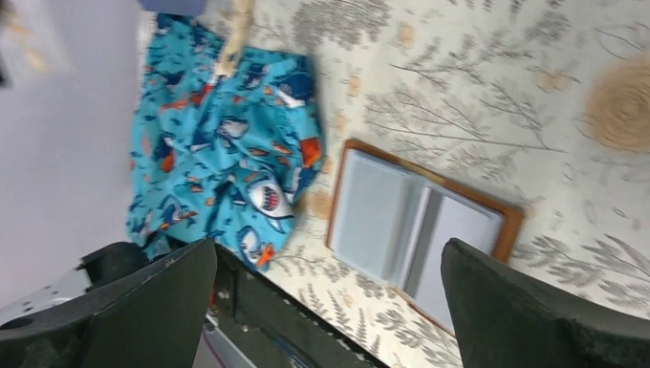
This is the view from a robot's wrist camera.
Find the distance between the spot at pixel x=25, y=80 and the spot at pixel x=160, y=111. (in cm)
30.6 centimeters.
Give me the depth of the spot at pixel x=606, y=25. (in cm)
20.9 centimeters.
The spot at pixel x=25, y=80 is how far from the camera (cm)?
65.0 centimeters.
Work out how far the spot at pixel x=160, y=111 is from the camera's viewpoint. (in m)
0.515 meters.
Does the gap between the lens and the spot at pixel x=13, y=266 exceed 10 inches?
Yes.
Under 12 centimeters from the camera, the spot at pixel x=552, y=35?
No.
